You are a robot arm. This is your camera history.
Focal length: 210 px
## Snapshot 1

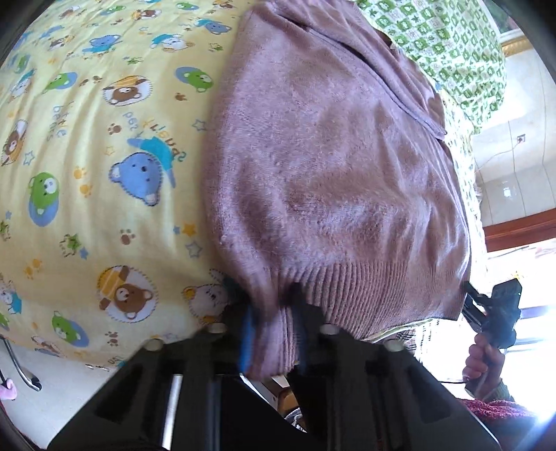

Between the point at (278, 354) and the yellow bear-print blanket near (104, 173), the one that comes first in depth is the yellow bear-print blanket near (104, 173).
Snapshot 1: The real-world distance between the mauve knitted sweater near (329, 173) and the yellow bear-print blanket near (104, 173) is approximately 0.135 m.
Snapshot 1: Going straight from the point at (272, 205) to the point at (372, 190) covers 0.092 m.
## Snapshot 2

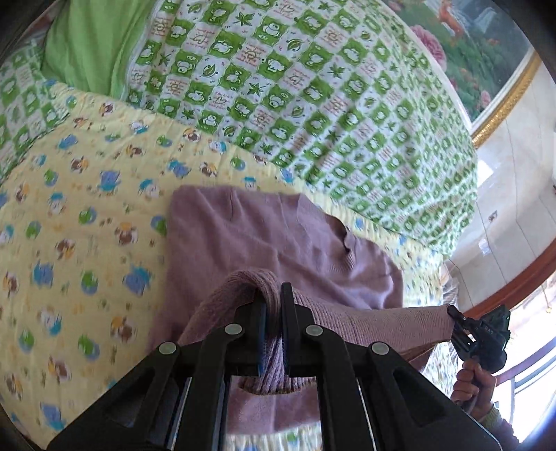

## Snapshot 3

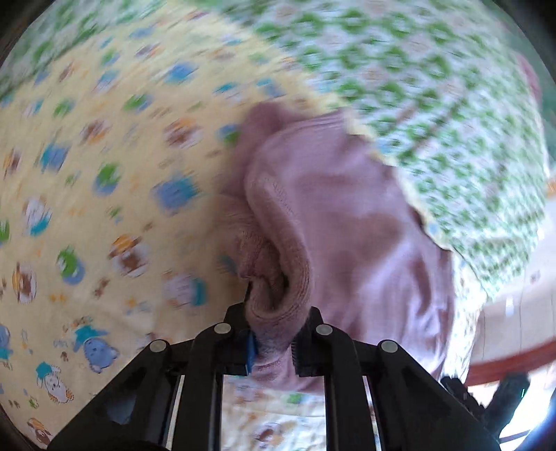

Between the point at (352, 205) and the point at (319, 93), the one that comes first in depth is the point at (352, 205).
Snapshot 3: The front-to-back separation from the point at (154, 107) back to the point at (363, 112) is 0.145 m.
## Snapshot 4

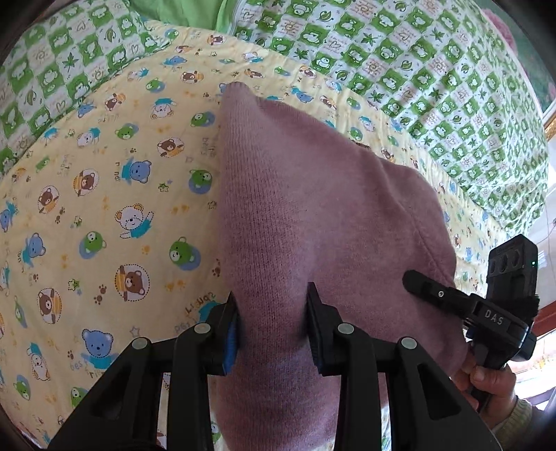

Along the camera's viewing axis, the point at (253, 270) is 0.103 m out.
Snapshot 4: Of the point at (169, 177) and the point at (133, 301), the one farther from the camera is the point at (169, 177).
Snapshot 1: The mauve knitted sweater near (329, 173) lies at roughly 0.139 m from the camera.
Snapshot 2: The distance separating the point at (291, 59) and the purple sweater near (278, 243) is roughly 0.300 m.
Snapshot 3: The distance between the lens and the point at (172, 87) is 0.180 m.
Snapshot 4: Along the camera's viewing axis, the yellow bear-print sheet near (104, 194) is 0.153 m out.
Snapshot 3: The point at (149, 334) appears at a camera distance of 0.120 m.
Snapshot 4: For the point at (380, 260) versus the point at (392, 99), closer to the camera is the point at (380, 260).
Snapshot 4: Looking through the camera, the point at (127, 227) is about 0.154 m away.
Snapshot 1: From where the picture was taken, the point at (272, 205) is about 0.109 m away.
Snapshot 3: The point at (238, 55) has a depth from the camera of 0.223 m.
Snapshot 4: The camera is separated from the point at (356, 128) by 0.290 m.
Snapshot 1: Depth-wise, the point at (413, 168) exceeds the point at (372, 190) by 0.062 m.
